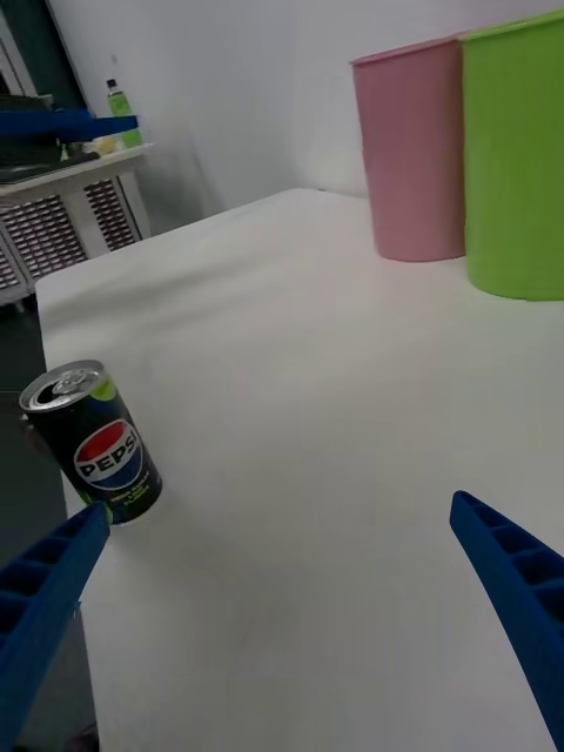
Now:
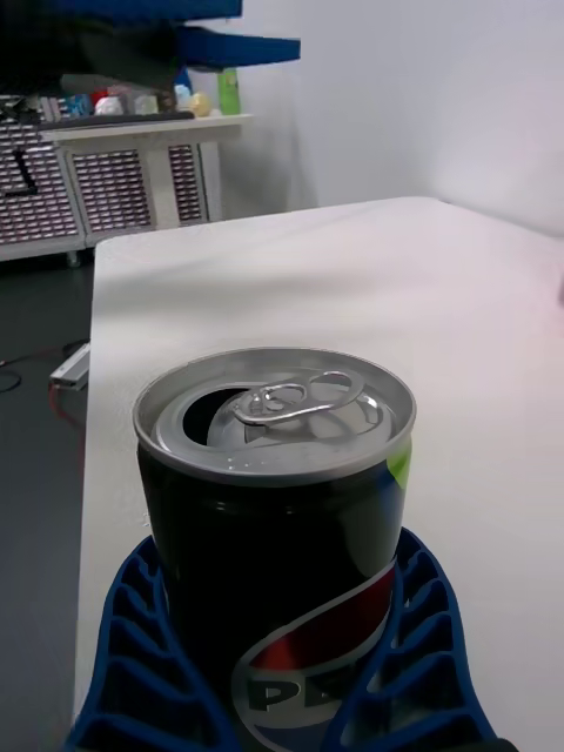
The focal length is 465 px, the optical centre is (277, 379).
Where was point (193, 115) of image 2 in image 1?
[98, 155]
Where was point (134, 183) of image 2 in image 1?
[63, 224]
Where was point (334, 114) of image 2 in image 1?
[219, 131]
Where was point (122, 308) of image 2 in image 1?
[63, 323]
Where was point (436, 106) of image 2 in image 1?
[288, 115]
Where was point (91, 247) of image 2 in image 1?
[33, 292]
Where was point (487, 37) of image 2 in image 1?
[306, 59]
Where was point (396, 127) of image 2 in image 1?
[266, 135]
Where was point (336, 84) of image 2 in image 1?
[214, 106]
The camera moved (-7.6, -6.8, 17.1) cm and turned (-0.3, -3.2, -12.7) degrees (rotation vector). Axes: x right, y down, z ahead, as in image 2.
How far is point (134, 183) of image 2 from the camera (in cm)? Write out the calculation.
Match in image 1: (63, 224)
Lens distortion: small
With the camera's turn undone = (63, 224) rotated by (0.3, 3.2, 12.7) degrees = (132, 185)
Parallax in x = 132 - 134 = -2 px, too small to triangulate
Estimated depth ≈ 306.9 cm
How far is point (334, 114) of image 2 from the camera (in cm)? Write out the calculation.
Match in image 1: (219, 131)
Lens distortion: small
With the camera's turn undone = (219, 131) rotated by (0.3, 3.2, 12.7) degrees = (301, 125)
Parallax in x = 301 - 334 = -33 px
Pixels from centre = 301 - 277 = 24 px
Depth = (focal length × move right - pixels from centre × move ahead) / parallax = (465 × (-7.6) - 24 × 17.1) / (-33) = (-3534 - 410.4) / (-33) = -3944.4 / (-33) = 119.5 cm
